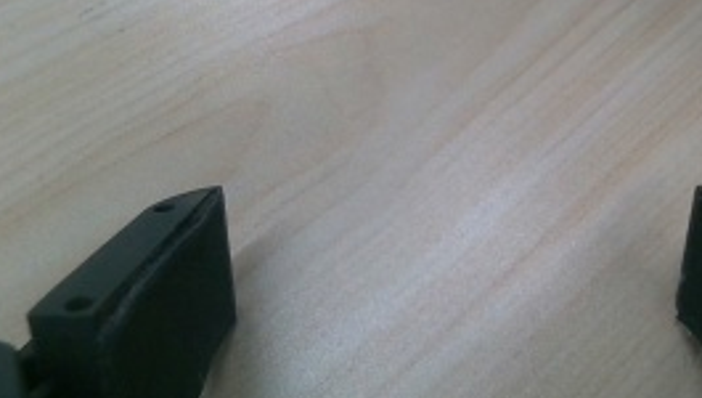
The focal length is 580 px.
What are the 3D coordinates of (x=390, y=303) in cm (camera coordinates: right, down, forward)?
(0.8, 1.9, 10.7)

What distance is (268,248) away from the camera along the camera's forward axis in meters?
0.114

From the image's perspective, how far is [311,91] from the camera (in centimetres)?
13.0

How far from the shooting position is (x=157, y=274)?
0.072 metres

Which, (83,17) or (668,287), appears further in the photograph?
(83,17)

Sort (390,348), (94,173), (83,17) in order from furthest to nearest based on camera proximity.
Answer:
(83,17)
(94,173)
(390,348)

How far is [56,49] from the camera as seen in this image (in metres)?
0.141

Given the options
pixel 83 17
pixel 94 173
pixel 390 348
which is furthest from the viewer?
pixel 83 17

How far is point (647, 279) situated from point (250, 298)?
75 mm

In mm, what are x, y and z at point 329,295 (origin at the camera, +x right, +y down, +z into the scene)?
(-4, 18, 109)

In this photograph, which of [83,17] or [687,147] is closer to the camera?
[687,147]

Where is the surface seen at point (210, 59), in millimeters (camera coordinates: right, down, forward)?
(-32, -32, 136)

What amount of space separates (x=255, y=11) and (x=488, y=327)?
93 mm

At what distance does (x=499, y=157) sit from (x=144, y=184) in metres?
0.074

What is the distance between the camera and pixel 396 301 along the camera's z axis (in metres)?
0.107

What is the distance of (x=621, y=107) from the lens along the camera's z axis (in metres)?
0.122

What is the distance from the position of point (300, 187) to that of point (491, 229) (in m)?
0.039

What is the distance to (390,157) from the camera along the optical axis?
12.1 centimetres

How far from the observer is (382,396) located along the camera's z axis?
10.0 centimetres

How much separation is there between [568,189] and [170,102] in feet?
0.289

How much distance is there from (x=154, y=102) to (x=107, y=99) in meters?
0.011

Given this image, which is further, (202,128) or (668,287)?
(202,128)

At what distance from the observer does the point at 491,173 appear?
11.7 centimetres
